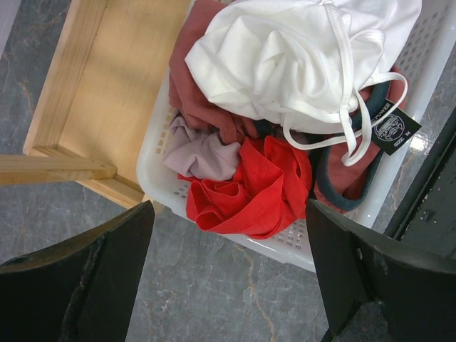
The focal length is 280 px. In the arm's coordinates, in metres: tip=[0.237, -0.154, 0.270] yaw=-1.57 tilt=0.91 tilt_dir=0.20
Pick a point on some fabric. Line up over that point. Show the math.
Fabric: pixel (255, 206)
Where the gripper would land: (264, 191)
Error right in the image: about -0.008 m
Error up in the image: about -0.015 m
Image right, in the arm's axes = (cos(yaw), sin(yaw)) = (cos(-1.57), sin(-1.57)) = (0.001, -1.000)
Image up, in the arm's axes = (-sin(yaw), cos(yaw)) = (1.000, 0.001)
Move = error right * image right + error up * image up = -0.008 * (0.001, -1.000) + (-0.015) * (1.000, 0.001) = (-0.015, 0.008) m
Goal = tip + move = (0.237, -0.154) + (-0.015, 0.008) = (0.222, -0.146) m
Length of the move = sqrt((-0.015)^2 + 0.008^2) = 0.017 m
Lined up before moving (within 0.02 m)? 0.017 < 0.02, so yes
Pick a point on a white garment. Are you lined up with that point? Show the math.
White garment: pixel (288, 63)
Where the gripper would land: (264, 191)
Error right in the image: about 0.029 m
Error up in the image: about 0.102 m
Image right, in the arm's axes = (cos(yaw), sin(yaw)) = (cos(-1.57), sin(-1.57)) = (0.001, -1.000)
Image up, in the arm's axes = (-sin(yaw), cos(yaw)) = (1.000, 0.001)
Move = error right * image right + error up * image up = 0.029 * (0.001, -1.000) + 0.102 * (1.000, 0.001) = (0.102, -0.029) m
Goal = tip + move = (0.237, -0.154) + (0.102, -0.029) = (0.339, -0.183) m
Length of the move = sqrt(0.102^2 + (-0.029)^2) = 0.106 m
Lined up (within 0.02 m)? 0.106 >= 0.02, so no
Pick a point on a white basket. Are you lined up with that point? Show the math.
White basket: pixel (422, 60)
Where the gripper would land: (264, 191)
Error right in the image: about 0.154 m
Error up in the image: about 0.127 m
Image right, in the arm's axes = (cos(yaw), sin(yaw)) = (cos(-1.57), sin(-1.57)) = (0.001, -1.000)
Image up, in the arm's axes = (-sin(yaw), cos(yaw)) = (1.000, 0.001)
Move = error right * image right + error up * image up = 0.154 * (0.001, -1.000) + 0.127 * (1.000, 0.001) = (0.127, -0.154) m
Goal = tip + move = (0.237, -0.154) + (0.127, -0.154) = (0.364, -0.308) m
Length of the move = sqrt(0.127^2 + (-0.154)^2) = 0.200 m
Lined up (within 0.02 m)? 0.200 >= 0.02, so no
